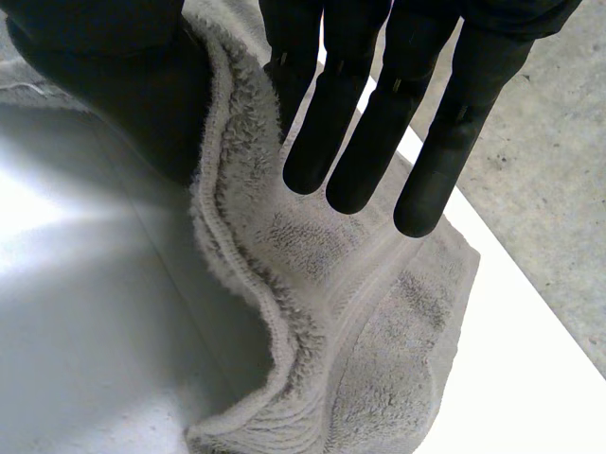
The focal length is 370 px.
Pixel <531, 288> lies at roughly 52.7 cm from the camera.
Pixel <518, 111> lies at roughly 53.4 cm from the camera.
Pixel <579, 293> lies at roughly 52.8 cm from the camera.
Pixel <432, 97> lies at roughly 59.9 cm from the camera.
